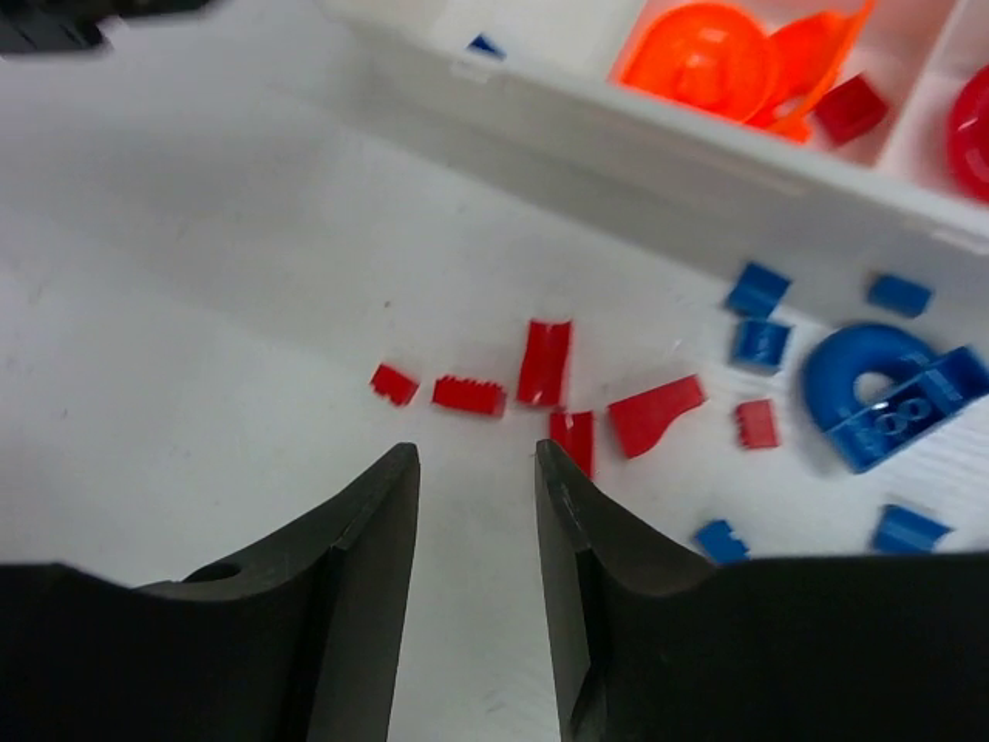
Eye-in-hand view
Question: Which is safer from a crop that removes the bottom part of the photo, the small blue lego at column 904, row 532 or the small blue brick at column 898, row 294?
Answer: the small blue brick

Question: Would the blue square lego at column 761, row 339 mostly fit inside a crop of the image's left half?
Answer: no

Question: Suppose a sheet of paper hides the photo's left half. Would most of the blue square lego at column 761, row 339 be hidden?
Answer: no

